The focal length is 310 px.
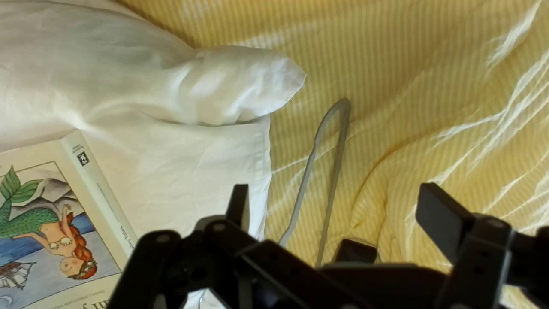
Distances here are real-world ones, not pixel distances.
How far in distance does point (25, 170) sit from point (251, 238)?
0.694ft

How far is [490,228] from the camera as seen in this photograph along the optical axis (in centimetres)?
11.3

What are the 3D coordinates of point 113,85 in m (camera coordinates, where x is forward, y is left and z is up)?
(0.232, 0.119, 0.052)

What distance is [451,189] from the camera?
441 mm

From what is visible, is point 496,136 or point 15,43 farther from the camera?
point 496,136

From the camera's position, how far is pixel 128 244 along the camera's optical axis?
270mm

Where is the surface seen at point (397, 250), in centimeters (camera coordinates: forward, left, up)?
(45.6, -17.6, -13.6)

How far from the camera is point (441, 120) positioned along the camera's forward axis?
36.8 cm

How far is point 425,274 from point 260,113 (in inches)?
8.65

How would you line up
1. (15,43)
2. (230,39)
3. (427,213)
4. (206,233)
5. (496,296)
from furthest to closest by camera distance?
1. (230,39)
2. (15,43)
3. (427,213)
4. (206,233)
5. (496,296)

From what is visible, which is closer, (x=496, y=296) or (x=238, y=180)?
(x=496, y=296)

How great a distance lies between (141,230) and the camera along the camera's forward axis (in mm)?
274

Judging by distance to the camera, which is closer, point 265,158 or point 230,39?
point 265,158

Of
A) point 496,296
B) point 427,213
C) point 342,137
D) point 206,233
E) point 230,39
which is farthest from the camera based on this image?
point 342,137

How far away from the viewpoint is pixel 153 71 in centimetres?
24.4

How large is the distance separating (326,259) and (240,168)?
30.6 cm

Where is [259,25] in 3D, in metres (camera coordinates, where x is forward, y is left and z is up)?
(0.373, 0.020, 0.155)

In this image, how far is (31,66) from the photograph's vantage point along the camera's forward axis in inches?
8.79

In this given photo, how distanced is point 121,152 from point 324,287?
213 millimetres

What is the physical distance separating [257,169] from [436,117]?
227mm

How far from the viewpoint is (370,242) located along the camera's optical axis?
492mm

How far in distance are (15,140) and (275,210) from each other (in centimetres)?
32.9

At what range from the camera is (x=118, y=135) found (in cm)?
23.6
